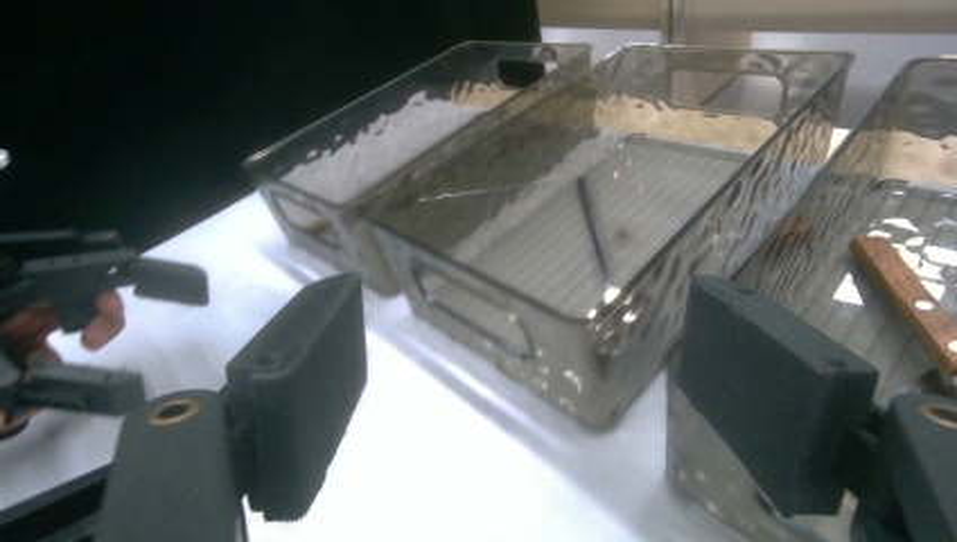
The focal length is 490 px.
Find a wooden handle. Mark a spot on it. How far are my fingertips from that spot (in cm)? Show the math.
Where the fingertips would meet: pixel (516, 299), depth ≈ 11.2 cm
Wooden handle: pixel (928, 319), depth ≈ 20.5 cm
Ahead = object depth - fingertip depth = 20.5 - 11.2 = 9.3 cm
Right of the fingertips ≈ 18.1 cm
Down from the fingertips ≈ 1.4 cm
Total distance = √(ahead² + right² + down²) = √(9.3² + 18.1² + 1.4²) = 20.4 cm
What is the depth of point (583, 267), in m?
0.311
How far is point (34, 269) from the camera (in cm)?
24.9
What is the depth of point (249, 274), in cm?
40.0
